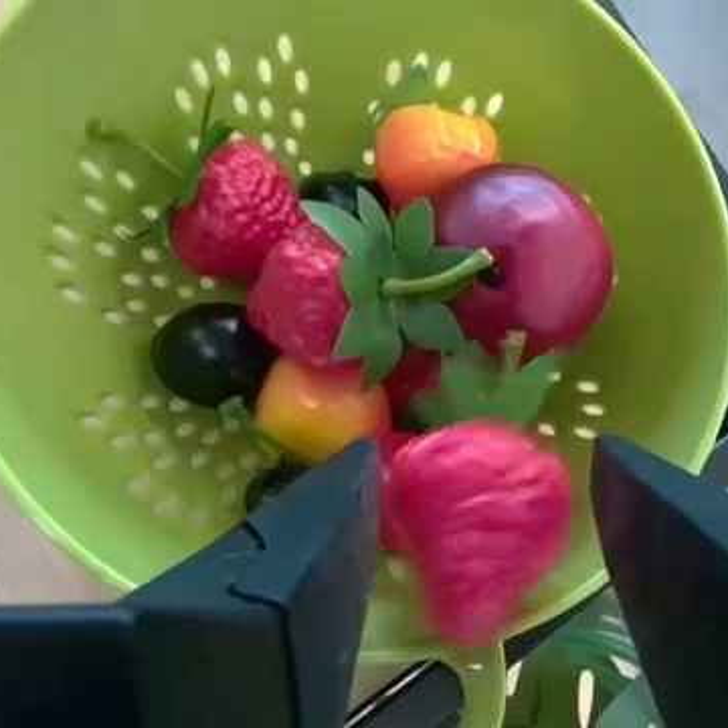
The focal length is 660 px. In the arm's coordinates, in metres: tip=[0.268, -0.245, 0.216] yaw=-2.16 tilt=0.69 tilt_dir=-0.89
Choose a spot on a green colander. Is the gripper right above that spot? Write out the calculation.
Green colander: at (17, 375)
Spot straight below the gripper: (495, 475)
Gap right in the image ≈ -0.081 m
Gap up in the image ≈ 0.017 m
Image right, in the arm's axes = (cos(yaw), sin(yaw)) = (cos(-2.16), sin(-2.16)) = (-0.556, -0.831)
Image up, in the arm's axes = (-sin(yaw), cos(yaw)) = (0.831, -0.556)
Move = gap right * image right + gap up * image up = -0.081 * (-0.556, -0.831) + 0.017 * (0.831, -0.556) = (0.059, 0.058) m
Target = tip + move = (0.268, -0.245) + (0.059, 0.058) = (0.327, -0.187) m
Length of the move = sqrt(0.059^2 + 0.058^2) = 0.083 m
Lined up (within 0.02 m)? 0.083 >= 0.02, so no
